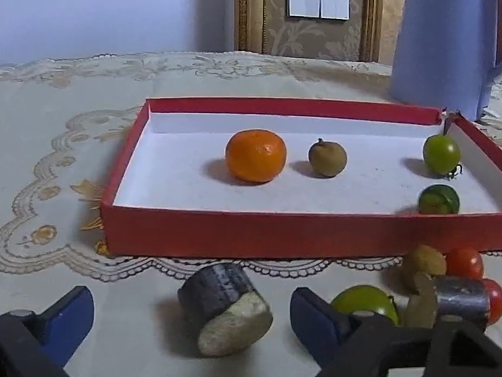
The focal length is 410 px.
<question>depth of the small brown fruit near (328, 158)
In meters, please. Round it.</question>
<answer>0.29 meters.</answer>
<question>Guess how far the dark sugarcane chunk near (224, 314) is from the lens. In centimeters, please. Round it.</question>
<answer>16 centimeters.</answer>
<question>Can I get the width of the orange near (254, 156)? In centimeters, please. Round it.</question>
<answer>5 centimeters.</answer>
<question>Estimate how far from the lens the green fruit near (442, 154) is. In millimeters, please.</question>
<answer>295 millimeters.</answer>
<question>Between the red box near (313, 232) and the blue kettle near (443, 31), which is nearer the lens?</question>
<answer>The red box.</answer>
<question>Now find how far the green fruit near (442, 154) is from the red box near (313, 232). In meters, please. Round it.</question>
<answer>0.18 meters.</answer>
